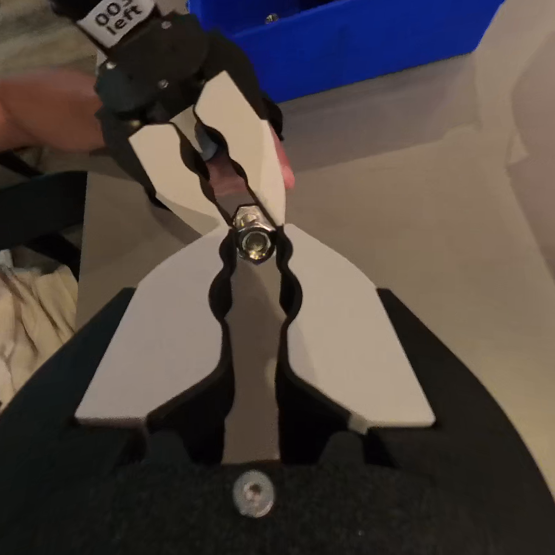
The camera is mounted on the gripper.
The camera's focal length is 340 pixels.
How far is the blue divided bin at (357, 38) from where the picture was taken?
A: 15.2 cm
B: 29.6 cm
B

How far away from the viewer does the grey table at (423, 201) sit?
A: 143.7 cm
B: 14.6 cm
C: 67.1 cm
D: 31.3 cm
D

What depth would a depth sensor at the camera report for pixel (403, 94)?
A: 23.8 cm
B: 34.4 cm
B

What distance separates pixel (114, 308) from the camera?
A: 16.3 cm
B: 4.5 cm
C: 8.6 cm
C

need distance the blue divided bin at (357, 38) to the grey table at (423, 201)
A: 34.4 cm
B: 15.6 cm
B

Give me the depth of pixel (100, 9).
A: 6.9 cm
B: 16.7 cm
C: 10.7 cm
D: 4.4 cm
B

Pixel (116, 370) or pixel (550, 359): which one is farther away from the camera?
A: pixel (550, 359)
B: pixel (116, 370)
A

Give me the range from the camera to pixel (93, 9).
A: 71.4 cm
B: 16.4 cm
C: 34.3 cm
B

